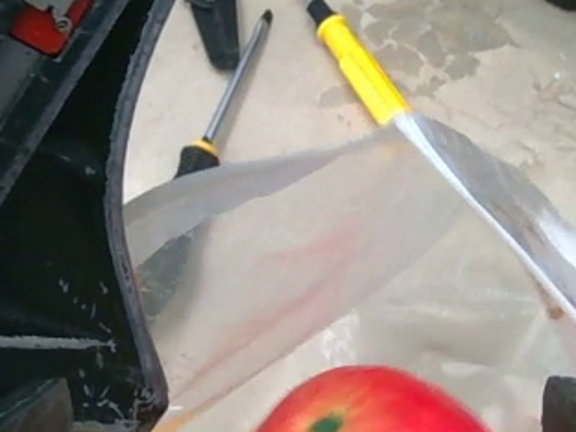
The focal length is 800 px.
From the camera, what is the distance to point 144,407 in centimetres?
19.2

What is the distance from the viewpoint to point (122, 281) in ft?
0.55

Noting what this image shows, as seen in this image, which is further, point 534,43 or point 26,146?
point 534,43

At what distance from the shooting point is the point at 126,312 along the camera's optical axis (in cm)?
17.4

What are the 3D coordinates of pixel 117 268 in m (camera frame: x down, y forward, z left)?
(0.011, 0.164, 0.035)

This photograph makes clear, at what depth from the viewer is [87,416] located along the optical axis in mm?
184

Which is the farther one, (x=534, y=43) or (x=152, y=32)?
(x=534, y=43)

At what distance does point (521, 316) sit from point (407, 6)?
0.20 meters

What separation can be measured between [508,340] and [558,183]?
0.09m

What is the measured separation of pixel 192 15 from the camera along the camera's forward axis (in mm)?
471

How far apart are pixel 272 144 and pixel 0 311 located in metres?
0.28

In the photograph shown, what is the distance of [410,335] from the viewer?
1.226ft

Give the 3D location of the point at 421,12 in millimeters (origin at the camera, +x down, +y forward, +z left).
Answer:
(-118, 461, -78)

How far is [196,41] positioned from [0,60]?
35.9 cm

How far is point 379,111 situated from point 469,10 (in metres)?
0.10

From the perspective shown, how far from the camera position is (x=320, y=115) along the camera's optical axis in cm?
43.7

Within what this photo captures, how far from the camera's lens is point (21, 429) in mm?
121

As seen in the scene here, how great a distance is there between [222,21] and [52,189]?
33.0 centimetres

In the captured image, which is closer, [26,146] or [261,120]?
[26,146]

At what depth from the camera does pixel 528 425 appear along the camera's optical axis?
13.92 inches

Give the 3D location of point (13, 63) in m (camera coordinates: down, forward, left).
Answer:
(-0.022, 0.115, 0.039)
